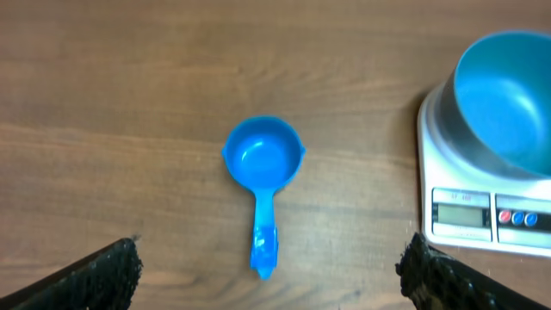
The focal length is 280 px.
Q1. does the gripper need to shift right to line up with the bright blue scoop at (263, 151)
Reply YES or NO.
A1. NO

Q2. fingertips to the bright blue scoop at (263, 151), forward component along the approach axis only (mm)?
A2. 252 mm or so.

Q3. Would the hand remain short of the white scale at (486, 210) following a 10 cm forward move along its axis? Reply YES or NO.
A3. YES

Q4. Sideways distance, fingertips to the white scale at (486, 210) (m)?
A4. Best guess: 0.243 m right.

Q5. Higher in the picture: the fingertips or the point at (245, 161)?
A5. The point at (245, 161) is higher in the picture.

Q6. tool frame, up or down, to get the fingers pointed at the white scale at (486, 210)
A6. In gripper coordinates, the vertical direction toward the white scale at (486, 210) is down.

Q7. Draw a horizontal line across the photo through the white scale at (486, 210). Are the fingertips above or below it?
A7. The fingertips appear below the white scale at (486, 210) in the photo.

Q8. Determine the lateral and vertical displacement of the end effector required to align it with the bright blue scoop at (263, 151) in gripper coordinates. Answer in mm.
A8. The gripper should go 17 mm left and 81 mm down.

